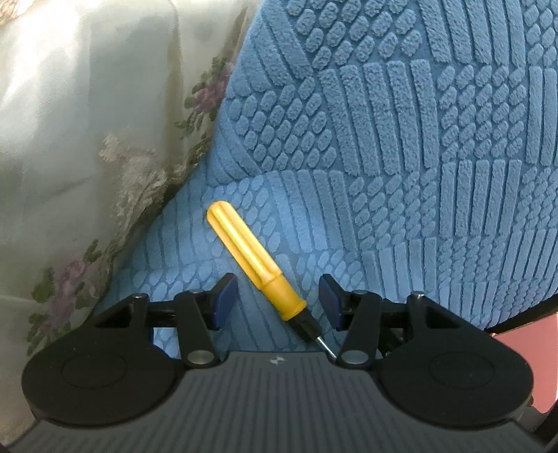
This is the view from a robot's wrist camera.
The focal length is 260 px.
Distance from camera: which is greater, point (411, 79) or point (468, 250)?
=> point (468, 250)
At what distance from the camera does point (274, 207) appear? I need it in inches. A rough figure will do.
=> 8
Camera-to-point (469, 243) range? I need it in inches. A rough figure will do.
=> 7
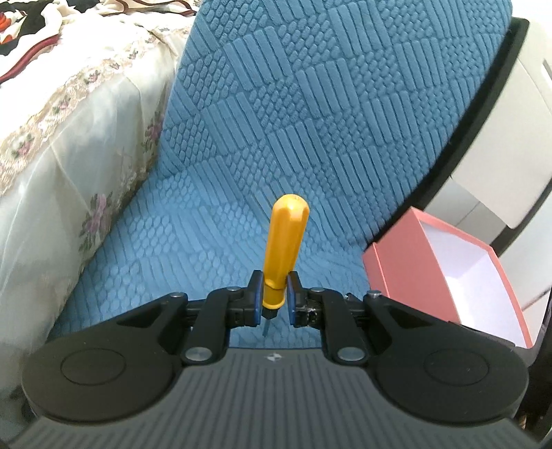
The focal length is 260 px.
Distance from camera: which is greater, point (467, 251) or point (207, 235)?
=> point (467, 251)
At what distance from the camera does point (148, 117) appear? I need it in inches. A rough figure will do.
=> 12
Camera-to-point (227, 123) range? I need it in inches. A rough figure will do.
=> 13
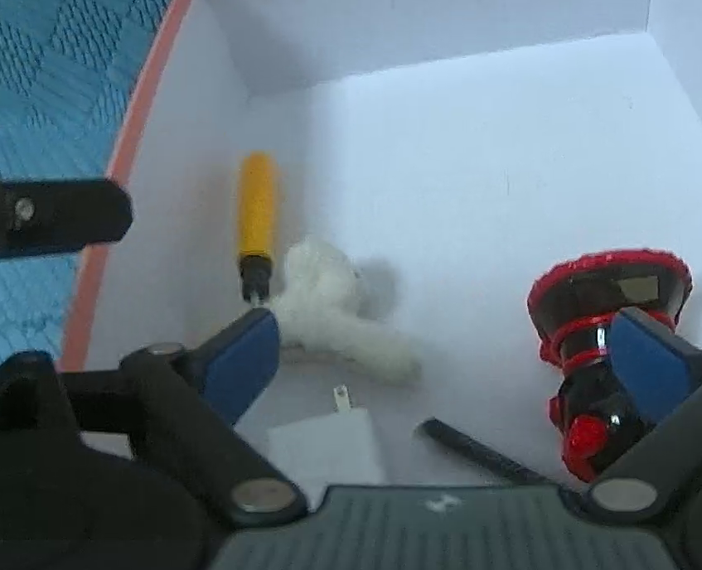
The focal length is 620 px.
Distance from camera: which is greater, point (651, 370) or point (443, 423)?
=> point (443, 423)
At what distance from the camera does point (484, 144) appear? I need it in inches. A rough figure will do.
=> 12
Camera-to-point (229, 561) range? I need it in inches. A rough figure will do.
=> 2
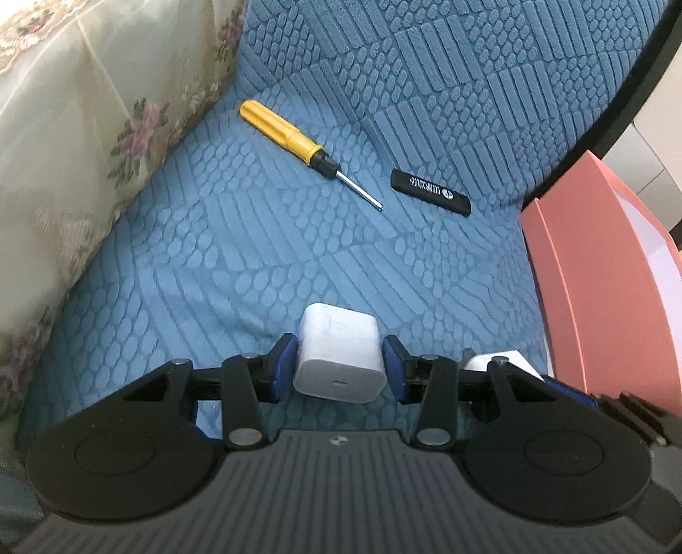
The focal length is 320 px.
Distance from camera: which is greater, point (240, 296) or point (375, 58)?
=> point (375, 58)
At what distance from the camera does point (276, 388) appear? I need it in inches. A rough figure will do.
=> 4
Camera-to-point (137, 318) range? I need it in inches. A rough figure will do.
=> 7
